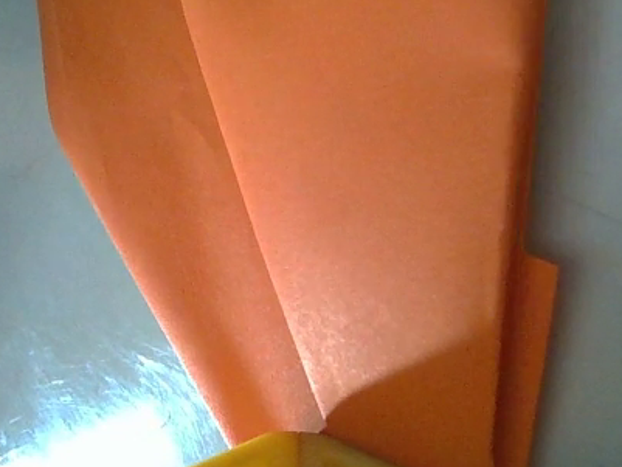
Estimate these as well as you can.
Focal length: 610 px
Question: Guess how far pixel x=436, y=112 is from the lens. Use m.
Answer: 0.060 meters

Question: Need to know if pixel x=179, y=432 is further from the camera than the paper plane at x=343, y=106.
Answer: yes

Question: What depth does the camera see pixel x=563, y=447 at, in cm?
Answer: 6.4 centimeters

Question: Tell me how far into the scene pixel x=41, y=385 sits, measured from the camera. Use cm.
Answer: 17.3 centimeters

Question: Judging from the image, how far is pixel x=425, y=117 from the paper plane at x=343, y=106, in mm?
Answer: 10 millimeters

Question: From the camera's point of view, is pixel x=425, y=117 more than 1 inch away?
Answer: yes

